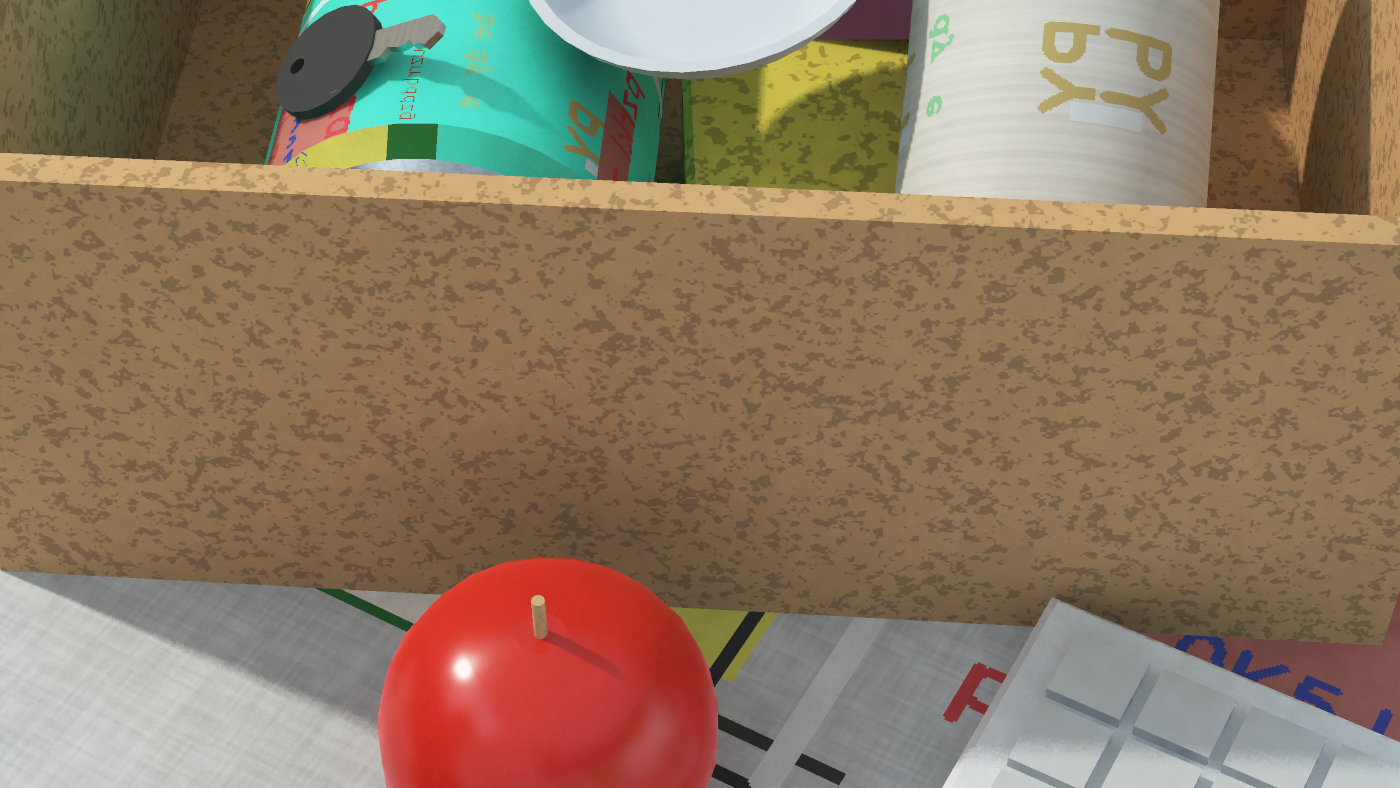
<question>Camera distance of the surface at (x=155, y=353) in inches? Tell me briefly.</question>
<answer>Looks like 20 in.</answer>
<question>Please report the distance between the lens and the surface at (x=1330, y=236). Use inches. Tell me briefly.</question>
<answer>The surface at (x=1330, y=236) sits about 18 in away.</answer>
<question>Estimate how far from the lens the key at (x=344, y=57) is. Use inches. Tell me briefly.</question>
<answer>22 in, roughly.</answer>
